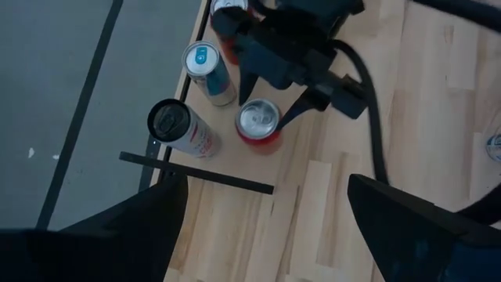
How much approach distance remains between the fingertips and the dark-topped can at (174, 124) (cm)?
19.4 cm.
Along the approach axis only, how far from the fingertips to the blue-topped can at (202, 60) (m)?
0.258 m.
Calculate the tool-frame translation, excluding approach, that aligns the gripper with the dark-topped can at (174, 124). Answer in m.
Left: 0.104 m, down: 0.027 m.
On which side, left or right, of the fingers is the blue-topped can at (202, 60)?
Left.
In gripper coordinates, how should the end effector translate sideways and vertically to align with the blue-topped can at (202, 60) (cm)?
Left: 7.8 cm, up: 4.4 cm.
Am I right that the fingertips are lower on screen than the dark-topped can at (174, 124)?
Yes.
